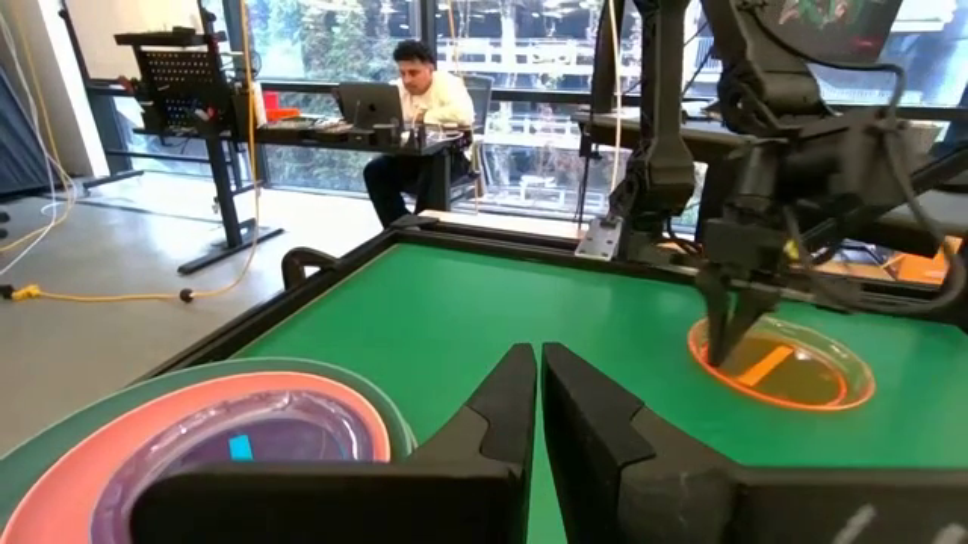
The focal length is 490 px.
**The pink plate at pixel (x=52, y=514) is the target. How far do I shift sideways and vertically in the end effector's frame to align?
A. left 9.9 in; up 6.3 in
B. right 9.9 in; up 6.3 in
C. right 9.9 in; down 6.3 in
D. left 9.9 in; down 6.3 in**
D

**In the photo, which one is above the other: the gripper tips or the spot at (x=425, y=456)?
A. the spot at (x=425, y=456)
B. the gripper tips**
B

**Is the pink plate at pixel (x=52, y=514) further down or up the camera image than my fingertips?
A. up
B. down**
B

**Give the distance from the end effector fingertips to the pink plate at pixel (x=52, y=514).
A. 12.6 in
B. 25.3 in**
A

